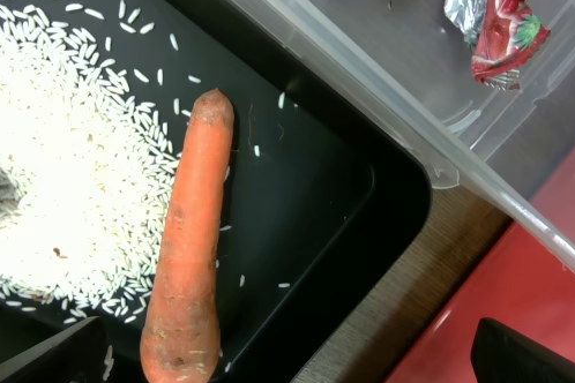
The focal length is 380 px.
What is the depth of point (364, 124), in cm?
15.3
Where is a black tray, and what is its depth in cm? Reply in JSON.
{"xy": [328, 200], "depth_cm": 19.7}
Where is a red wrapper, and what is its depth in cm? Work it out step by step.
Position in the image: (515, 35)
Edge pixels: (480, 34), (538, 48)
Size in the image = √((538 − 480)² + (48 − 34)²) = 60 px
Physical size ≈ 2.4 cm
Depth = focal length × physical size / size in the image = 380 × 2.4 / 60 = 15.2 cm
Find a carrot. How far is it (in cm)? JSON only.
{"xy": [179, 347], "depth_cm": 17.0}
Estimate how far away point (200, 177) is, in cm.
16.2
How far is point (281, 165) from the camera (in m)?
0.186
